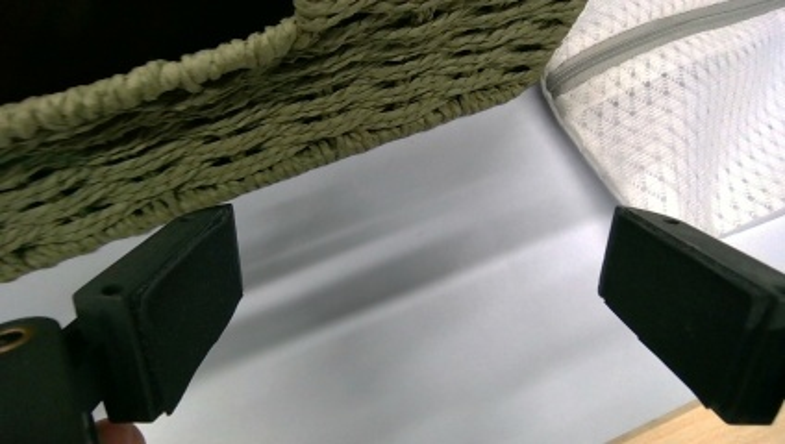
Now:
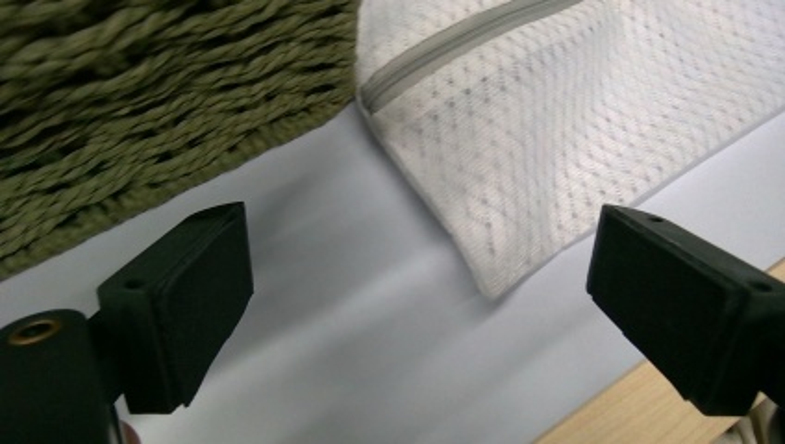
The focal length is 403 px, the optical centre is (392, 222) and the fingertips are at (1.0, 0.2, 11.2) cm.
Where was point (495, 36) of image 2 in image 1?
[674, 39]
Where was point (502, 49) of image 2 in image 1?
[682, 50]
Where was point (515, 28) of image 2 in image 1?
[692, 34]
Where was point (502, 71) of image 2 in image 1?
[682, 69]
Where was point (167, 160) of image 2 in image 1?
[390, 110]
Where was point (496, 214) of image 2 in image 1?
[671, 191]
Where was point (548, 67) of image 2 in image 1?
[723, 71]
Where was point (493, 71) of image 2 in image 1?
[673, 68]
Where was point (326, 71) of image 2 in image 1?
[533, 51]
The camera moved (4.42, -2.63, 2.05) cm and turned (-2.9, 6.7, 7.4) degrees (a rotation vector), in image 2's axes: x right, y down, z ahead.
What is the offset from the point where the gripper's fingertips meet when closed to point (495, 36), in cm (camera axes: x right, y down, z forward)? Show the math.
In image 1: (674, 39)
Lens distortion: small
With the camera's turn undone = (674, 39) rotated by (2.9, -6.7, -7.4) degrees = (590, -3)
Parallax in x = 590 - 495 = 95 px
Pixels from centre = 590 - 392 = 198 px
Depth = (focal length × move right - pixels from centre × move ahead) / parallax = (403 × 4.42 - 198 × 2.05) / 95 = (1781.26 - 405.9) / 95 = 1375.36 / 95 = 14.5 cm
Right of the camera = (x - centre x) × depth / focal length = (495 - 392) × 14.5 / 403 = 3.7 cm
Down from the camera = (y - centre y) × depth / focal length = (36 - 222) × 14.5 / 403 = -6.7 cm
Offset = (right, down, depth) - fingertips = (3.7, -6.7, 14.5) - (1.0, 0.2, 11.2) = (2.7, -6.9, 3.3) cm
Between the fingers? no
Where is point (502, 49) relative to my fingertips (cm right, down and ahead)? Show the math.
In image 1: (682, 50)
Lens distortion: small
With the camera's turn undone = (682, 50) rotated by (2.9, -6.7, -7.4) degrees = (598, 7)
Parallax in x = 598 - 502 = 96 px
Pixels from centre = 598 - 392 = 206 px
Depth = (focal length × move right - pixels from centre × move ahead) / parallax = (403 × 4.42 - 206 × 2.05) / 96 = (1781.26 - 422.3) / 96 = 1358.96 / 96 = 14.2 cm
Right of the camera = (x - centre x) × depth / focal length = (502 - 392) × 14.2 / 403 = 3.9 cm
Down from the camera = (y - centre y) × depth / focal length = (49 - 222) × 14.2 / 403 = -6.1 cm
Offset = (right, down, depth) - fingertips = (3.9, -6.1, 14.2) - (1.0, 0.2, 11.2) = (2.9, -6.3, 3.0) cm
Between the fingers? no
